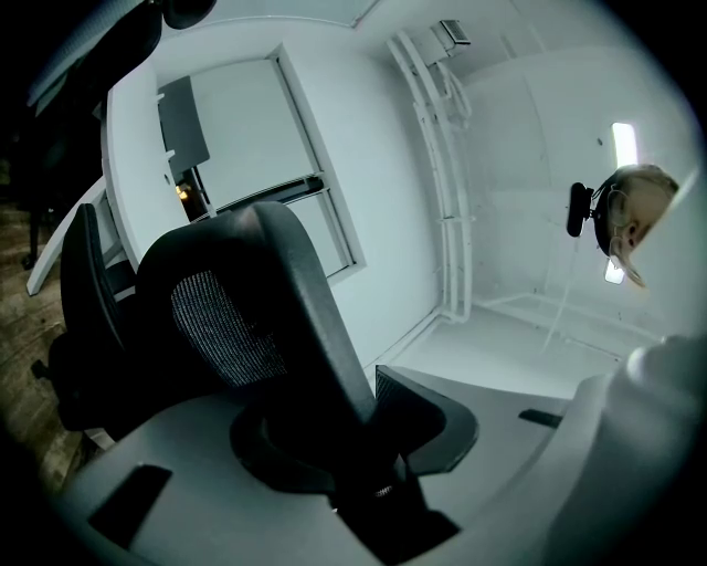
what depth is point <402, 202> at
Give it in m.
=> 1.48 m
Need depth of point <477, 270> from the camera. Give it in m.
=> 2.16 m
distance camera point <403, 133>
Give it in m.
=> 1.31 m
